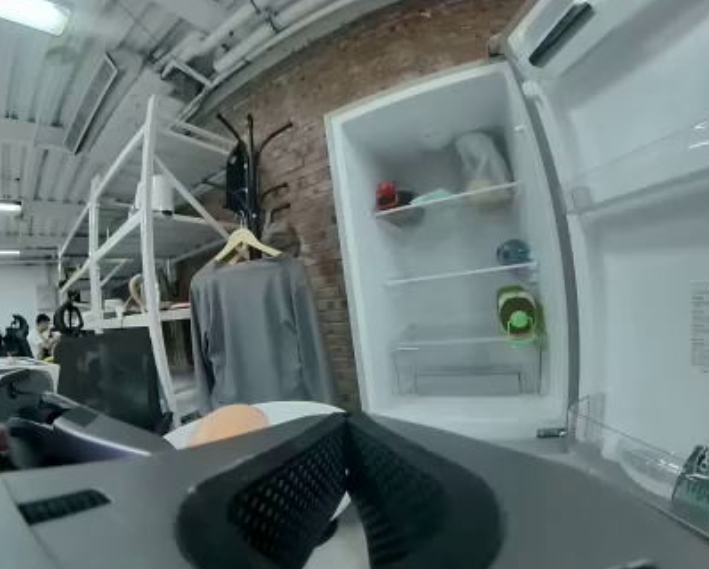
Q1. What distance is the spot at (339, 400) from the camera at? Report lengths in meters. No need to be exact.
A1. 0.81 meters.

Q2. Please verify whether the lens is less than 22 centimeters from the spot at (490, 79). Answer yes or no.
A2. No.

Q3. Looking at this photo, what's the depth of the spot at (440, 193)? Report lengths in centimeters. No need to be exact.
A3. 68 centimeters.

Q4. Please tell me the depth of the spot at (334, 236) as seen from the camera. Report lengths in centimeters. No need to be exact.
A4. 130 centimeters.

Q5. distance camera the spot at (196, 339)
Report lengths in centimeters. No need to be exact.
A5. 88 centimeters.

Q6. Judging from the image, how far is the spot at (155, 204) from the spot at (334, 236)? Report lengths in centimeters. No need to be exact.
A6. 84 centimeters.

